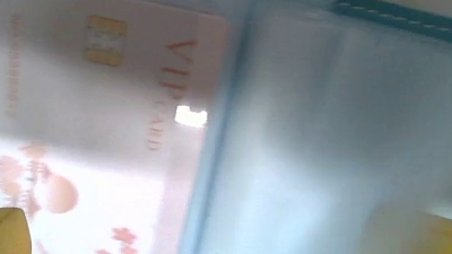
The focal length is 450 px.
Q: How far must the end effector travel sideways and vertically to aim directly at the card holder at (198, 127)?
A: Left by 0.0 cm / up by 1.1 cm.
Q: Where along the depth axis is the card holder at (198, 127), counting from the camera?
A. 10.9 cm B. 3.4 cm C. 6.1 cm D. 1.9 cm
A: A.
